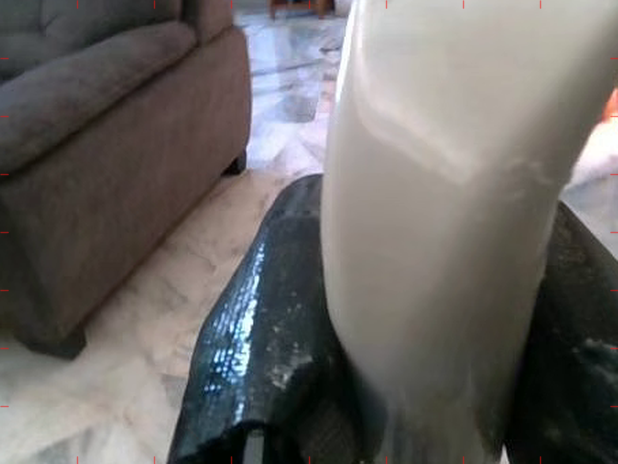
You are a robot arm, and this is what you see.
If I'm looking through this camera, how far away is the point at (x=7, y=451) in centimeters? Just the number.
111.6
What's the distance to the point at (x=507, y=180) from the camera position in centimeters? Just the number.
8.7
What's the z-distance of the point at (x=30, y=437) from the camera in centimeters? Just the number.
112.9
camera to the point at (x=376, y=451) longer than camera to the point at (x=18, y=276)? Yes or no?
No.
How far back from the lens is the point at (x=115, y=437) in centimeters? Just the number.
110.3
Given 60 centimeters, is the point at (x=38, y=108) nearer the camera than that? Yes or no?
No.
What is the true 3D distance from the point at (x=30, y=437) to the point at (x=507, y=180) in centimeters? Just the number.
125.7
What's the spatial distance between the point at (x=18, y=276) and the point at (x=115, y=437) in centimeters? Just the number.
35.6
